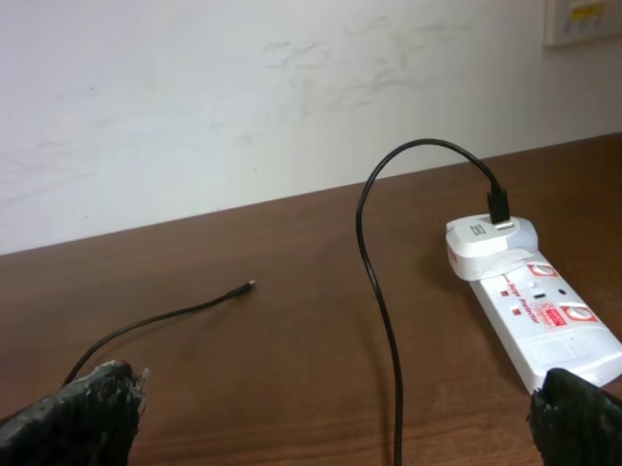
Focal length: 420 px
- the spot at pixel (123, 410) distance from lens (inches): 3.6
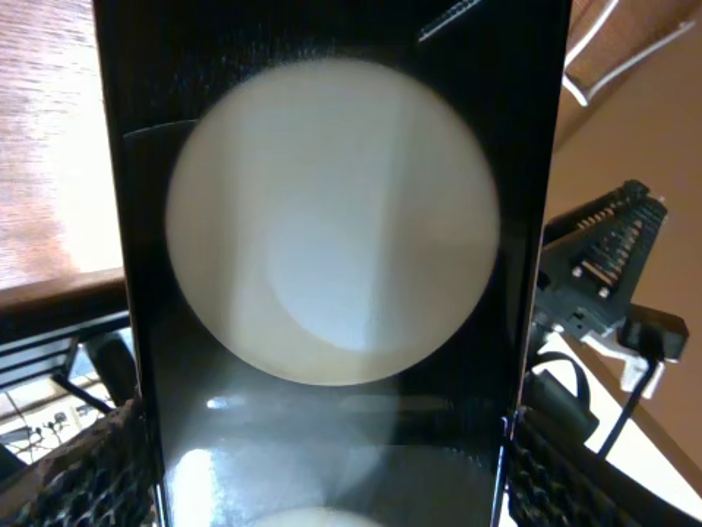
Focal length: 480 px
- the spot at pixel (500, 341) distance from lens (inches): 3.6
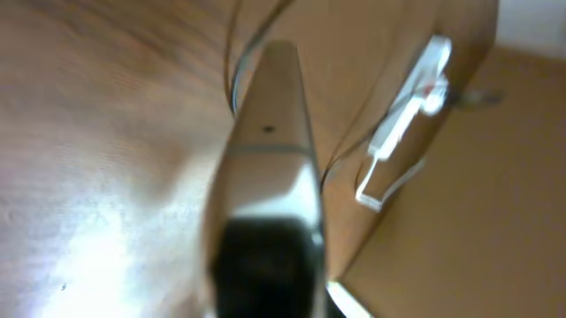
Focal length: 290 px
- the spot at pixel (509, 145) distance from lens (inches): 27.6
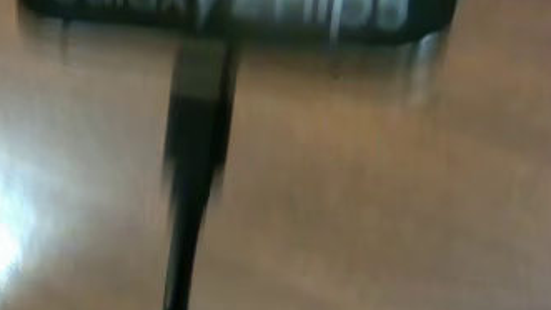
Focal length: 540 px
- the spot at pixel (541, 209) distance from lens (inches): 12.0
